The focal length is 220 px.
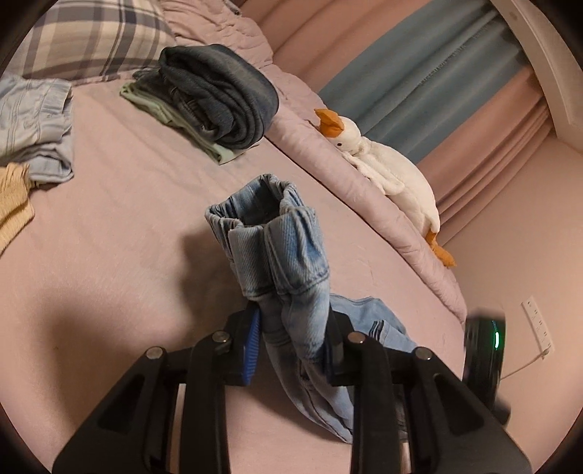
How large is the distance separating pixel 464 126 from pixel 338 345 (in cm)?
167.7

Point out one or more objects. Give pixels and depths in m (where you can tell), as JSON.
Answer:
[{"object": "plaid pillow", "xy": [95, 37]}, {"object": "pink bed", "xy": [128, 226], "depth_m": 0.146}, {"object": "jeans", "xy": [277, 237], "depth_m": 0.084}, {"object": "toy goose", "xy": [383, 171], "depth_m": 0.719}]

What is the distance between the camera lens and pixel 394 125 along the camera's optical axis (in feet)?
3.624

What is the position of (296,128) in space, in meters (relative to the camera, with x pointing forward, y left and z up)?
(0.461, -0.009, 0.245)

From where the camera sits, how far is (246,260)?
9.3 cm

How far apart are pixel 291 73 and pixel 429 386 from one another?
4.536 ft

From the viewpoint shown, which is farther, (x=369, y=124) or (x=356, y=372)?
(x=369, y=124)

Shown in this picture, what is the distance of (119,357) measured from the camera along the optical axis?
0.090m

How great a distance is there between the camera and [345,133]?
0.684 m

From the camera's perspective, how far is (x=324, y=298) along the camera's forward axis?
0.085 meters

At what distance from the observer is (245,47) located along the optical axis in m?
0.634

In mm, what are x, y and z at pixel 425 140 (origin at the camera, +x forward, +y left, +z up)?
(1153, -845, 625)

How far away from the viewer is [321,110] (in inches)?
23.71

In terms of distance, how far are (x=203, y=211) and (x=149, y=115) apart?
194mm

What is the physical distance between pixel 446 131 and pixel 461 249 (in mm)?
911

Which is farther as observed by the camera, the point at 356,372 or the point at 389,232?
the point at 389,232

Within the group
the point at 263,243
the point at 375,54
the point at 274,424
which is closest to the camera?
the point at 263,243

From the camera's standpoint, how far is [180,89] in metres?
0.224
